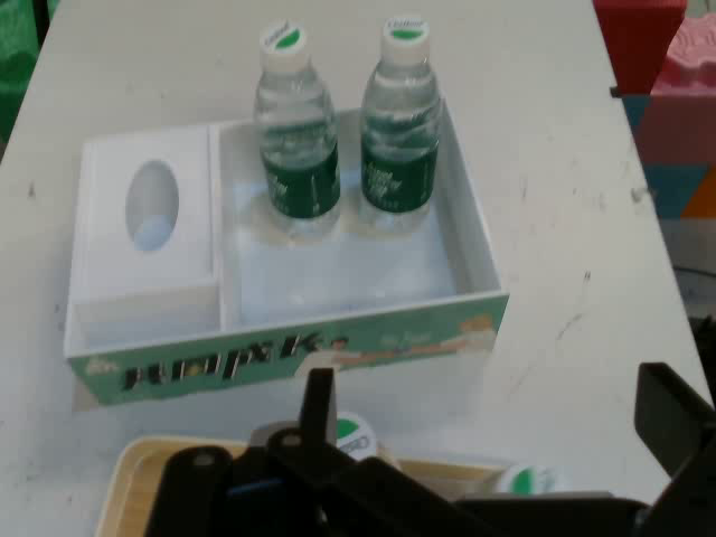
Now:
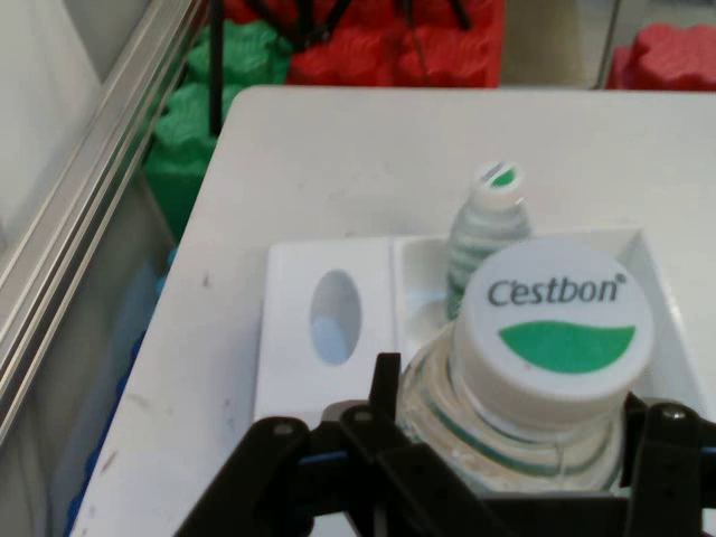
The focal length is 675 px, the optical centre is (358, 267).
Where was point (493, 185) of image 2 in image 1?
[278, 46]
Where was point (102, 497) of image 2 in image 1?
out of view
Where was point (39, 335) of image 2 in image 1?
out of view
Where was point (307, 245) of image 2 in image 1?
[123, 138]
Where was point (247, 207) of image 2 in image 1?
[73, 113]
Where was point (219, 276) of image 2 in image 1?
[45, 184]
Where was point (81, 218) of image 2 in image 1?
out of view
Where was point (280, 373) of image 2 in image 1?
[96, 261]
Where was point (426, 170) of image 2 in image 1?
[259, 65]
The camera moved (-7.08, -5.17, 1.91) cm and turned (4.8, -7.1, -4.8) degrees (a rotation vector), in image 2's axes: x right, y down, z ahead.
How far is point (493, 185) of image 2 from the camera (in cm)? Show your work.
Same point in image 1: (278, 46)
Lens distortion: small
Corrected for the turn = (278, 46) rotated by (-4.8, 7.1, 4.8) degrees = (379, 106)
Disparity in x = 379 - 493 = -114 px
Pixels from centre = 379 - 358 = 21 px
Depth = (focal length * move right - pixels from centre * move ahead) / disparity = (675 * (-7.08) - 21 * 1.91) / (-114) = (-4779 - 40.11) / (-114) = -4819.11 / (-114) = 42.3 cm
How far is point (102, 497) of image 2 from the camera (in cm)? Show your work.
Same point in image 1: out of view, so can't triangulate
Depth by eye ≈ 52.1 cm
